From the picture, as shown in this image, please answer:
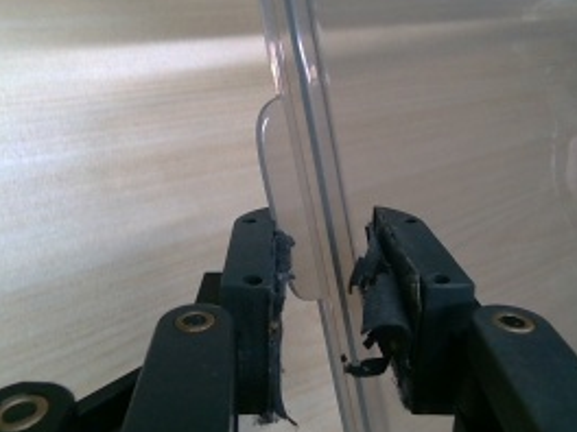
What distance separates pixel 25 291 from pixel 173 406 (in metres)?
0.084

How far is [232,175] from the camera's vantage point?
15.7 cm

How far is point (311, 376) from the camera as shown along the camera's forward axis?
0.144m

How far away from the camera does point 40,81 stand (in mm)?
138

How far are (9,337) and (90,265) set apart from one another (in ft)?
0.084

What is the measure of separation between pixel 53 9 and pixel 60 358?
107mm

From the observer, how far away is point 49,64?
0.142 meters

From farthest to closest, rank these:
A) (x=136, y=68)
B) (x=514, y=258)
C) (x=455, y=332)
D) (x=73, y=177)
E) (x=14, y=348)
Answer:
(x=514, y=258) → (x=136, y=68) → (x=73, y=177) → (x=14, y=348) → (x=455, y=332)

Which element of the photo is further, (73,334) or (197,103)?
(197,103)

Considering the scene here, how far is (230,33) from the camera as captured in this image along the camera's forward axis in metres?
0.178

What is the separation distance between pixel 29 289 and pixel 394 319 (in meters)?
0.092

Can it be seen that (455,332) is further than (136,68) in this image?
No

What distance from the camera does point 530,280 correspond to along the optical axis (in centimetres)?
21.1

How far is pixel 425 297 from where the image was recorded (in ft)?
0.241

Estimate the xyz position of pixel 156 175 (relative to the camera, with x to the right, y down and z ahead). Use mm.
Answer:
(-40, -12, 145)

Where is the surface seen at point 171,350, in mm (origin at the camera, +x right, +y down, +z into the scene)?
(-15, 18, 62)

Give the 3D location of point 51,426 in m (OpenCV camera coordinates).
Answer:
(-0.027, 0.024, 0.053)

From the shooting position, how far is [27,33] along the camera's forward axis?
0.142m

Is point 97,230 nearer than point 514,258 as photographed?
Yes

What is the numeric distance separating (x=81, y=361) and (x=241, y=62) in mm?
115

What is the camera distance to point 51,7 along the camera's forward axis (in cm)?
14.9

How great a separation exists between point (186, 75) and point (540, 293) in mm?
177

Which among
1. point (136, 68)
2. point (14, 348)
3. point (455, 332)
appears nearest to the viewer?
point (455, 332)
